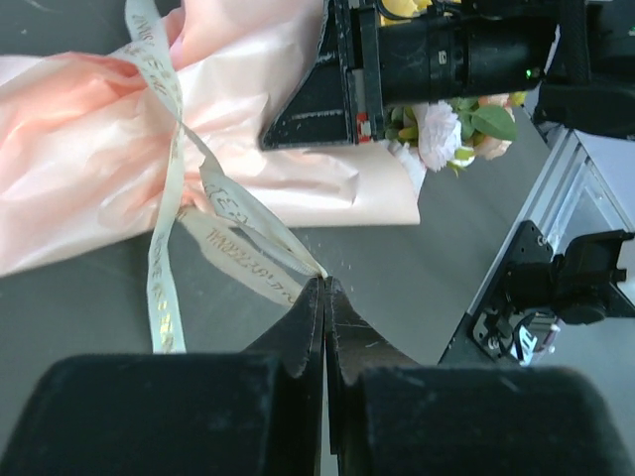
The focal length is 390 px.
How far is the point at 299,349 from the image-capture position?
0.267 feet

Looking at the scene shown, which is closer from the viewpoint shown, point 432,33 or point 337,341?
point 337,341

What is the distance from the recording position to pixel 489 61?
0.245 meters

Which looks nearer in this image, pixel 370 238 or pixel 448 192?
pixel 370 238

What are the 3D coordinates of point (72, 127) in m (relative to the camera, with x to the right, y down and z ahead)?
(-0.160, -0.071, 0.246)

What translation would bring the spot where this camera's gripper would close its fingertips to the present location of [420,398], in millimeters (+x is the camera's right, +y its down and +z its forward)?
(7, -6, -117)

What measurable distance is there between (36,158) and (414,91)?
25.0 cm

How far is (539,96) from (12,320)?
371 millimetres

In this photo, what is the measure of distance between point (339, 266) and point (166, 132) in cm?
20.2

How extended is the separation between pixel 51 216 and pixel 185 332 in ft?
0.418

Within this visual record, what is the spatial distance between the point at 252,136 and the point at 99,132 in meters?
0.108

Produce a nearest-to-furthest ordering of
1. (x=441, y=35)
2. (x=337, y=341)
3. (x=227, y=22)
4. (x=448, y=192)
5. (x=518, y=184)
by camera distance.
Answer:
(x=337, y=341) < (x=441, y=35) < (x=227, y=22) < (x=448, y=192) < (x=518, y=184)

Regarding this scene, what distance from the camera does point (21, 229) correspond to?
0.244 metres

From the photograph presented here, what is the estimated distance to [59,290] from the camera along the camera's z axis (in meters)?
0.274

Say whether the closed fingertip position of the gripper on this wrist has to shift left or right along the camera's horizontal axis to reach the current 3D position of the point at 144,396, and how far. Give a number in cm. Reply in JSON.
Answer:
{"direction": "left", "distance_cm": 1.6}

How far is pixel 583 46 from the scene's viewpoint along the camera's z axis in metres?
0.210

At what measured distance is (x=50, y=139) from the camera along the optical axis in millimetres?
242

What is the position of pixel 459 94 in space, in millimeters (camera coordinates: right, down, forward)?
(95, -99, 266)

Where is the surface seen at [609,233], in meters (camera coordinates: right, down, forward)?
(0.295, -0.005, 0.394)

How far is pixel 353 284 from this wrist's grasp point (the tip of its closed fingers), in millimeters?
249

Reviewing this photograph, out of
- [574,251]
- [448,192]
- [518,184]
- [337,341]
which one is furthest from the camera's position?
[518,184]

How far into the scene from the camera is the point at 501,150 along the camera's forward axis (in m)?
0.460

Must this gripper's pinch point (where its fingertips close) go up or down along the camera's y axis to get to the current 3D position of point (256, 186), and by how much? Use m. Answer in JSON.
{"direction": "up", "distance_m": 0.060}

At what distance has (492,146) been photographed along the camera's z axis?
451 millimetres

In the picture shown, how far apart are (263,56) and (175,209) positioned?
130mm

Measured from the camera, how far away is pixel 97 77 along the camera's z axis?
9.69 inches

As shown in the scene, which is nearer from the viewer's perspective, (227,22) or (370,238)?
(227,22)
